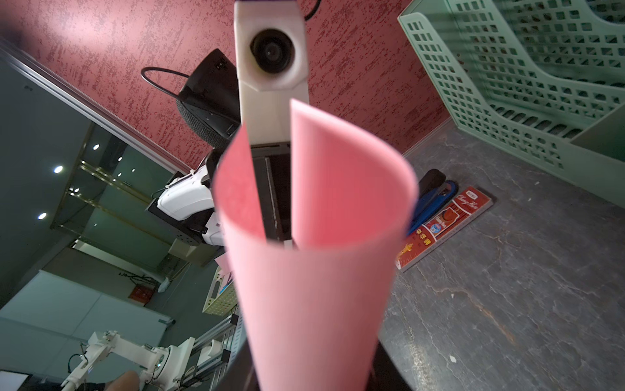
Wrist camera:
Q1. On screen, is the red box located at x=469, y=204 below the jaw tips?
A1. no

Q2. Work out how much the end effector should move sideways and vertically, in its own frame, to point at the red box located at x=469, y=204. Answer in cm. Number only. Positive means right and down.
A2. (+28, +10)

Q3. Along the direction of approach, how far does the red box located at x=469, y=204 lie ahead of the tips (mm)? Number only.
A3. 278

